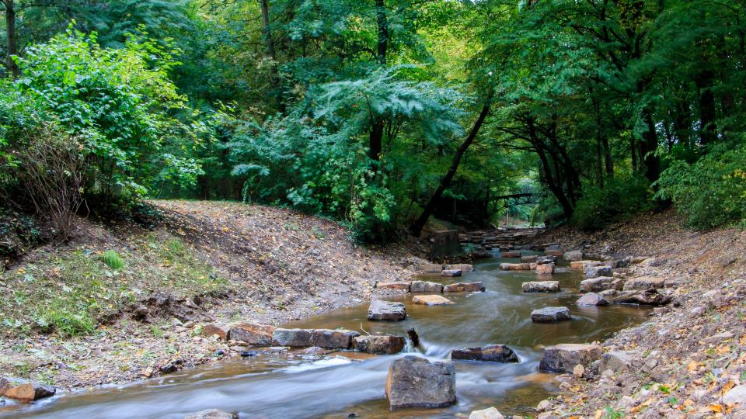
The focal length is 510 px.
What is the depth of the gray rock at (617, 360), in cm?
460.5
